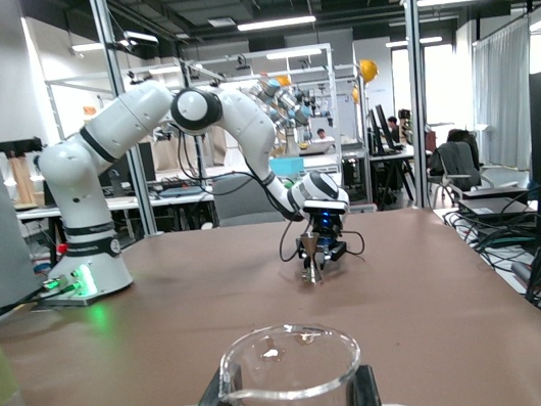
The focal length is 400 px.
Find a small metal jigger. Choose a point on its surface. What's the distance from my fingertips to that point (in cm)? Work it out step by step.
Where the fingertips would meet: pixel (296, 383), depth ≈ 16.4 cm
Small metal jigger: pixel (309, 237), depth ≈ 95.6 cm
Ahead = object depth − fingertip depth = 95.6 − 16.4 = 79.2 cm
Right of the fingertips ≈ -1.9 cm
Down from the fingertips ≈ -6.2 cm
Distance = √(ahead² + right² + down²) = √(79.2² + (-1.9)² + (-6.2)²) = 79.5 cm
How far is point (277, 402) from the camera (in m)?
0.124
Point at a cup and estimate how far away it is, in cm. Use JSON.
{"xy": [286, 375], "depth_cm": 16.4}
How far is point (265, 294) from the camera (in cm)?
93.6
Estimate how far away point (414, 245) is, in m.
1.164
